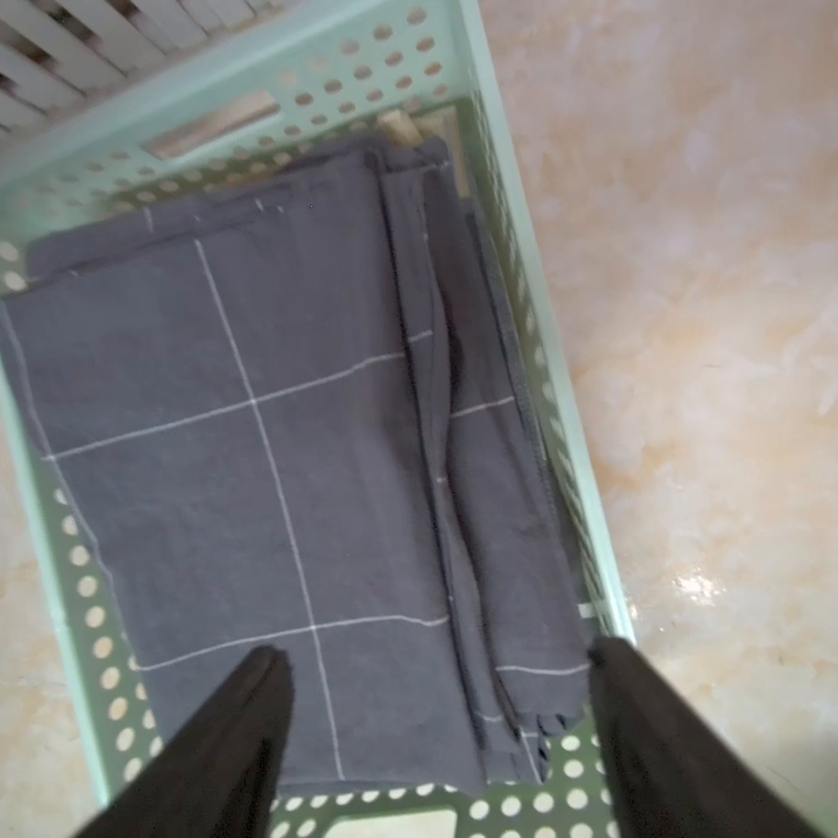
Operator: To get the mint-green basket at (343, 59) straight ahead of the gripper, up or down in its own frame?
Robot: The gripper should go up.
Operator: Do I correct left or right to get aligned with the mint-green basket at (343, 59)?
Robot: Left, as far as I can tell.
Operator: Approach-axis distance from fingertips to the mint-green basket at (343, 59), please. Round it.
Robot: 18 centimetres forward.
